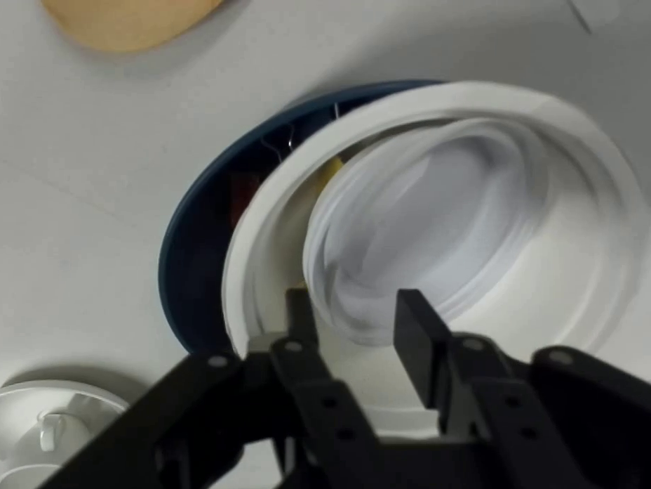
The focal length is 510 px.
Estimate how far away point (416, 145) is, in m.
0.18
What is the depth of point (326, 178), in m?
0.19
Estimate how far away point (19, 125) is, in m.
0.23
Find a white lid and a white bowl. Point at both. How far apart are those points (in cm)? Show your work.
White lid: at (436, 218), depth: about 20.6 cm
White bowl: at (563, 294), depth: about 20.9 cm
Offset in the image plane: about 6.1 cm
Depth offset = 20.9 - 20.6 = 0.3 cm
Distance = sqrt(offset in the image plane^2 + depth offset^2) = sqrt(6.1^2 + 0.3^2) = 6.1 cm
